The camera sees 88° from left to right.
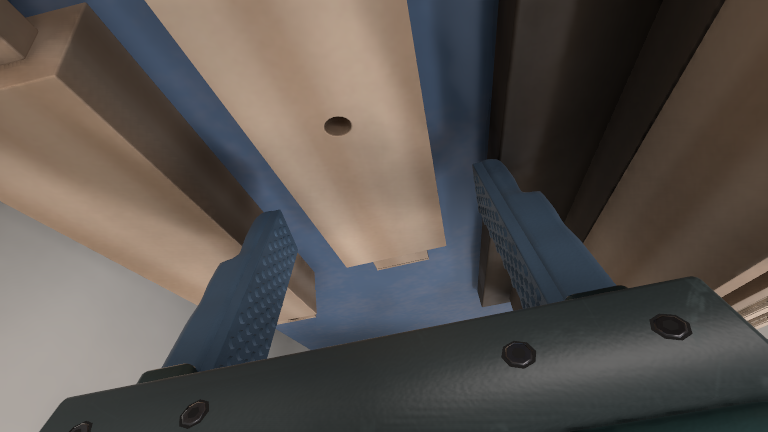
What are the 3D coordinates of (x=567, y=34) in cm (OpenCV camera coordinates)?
(4.7, -4.7, 10.2)

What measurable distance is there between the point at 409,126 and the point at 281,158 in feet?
0.118

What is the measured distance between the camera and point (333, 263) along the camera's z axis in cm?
23.2

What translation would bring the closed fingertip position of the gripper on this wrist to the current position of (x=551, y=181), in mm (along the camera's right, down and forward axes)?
(70, -11, 9)

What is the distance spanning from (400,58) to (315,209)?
0.204 feet

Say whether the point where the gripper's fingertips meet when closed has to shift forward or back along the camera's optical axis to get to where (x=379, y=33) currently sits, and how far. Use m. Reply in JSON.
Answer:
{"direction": "back", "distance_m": 0.071}

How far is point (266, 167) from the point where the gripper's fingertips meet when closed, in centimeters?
4.6

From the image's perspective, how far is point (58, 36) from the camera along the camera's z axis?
0.284 feet

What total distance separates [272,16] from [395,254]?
0.114 m

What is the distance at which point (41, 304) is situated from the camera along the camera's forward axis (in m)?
0.152

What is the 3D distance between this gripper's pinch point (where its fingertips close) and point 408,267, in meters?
0.107

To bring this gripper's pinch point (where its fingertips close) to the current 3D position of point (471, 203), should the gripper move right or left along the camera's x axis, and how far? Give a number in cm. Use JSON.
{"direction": "right", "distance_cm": 4.4}

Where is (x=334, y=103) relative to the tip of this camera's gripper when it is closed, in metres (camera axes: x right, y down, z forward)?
(-0.010, -0.024, -0.057)

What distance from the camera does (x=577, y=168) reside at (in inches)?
6.17

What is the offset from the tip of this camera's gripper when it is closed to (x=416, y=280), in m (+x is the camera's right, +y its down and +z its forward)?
(0.024, 0.047, 0.121)

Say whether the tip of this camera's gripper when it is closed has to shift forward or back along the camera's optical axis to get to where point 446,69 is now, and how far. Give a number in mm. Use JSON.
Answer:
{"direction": "back", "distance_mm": 29}

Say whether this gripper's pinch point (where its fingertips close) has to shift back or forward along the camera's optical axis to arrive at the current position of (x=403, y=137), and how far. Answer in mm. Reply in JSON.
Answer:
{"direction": "back", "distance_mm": 44}

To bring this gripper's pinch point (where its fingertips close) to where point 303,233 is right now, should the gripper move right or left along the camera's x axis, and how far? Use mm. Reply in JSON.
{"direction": "left", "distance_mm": 38}

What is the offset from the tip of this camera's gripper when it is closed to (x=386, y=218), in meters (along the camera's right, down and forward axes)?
(0.002, 0.004, -0.008)

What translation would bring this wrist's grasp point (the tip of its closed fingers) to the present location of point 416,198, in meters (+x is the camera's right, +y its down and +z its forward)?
(0.013, -0.003, -0.016)
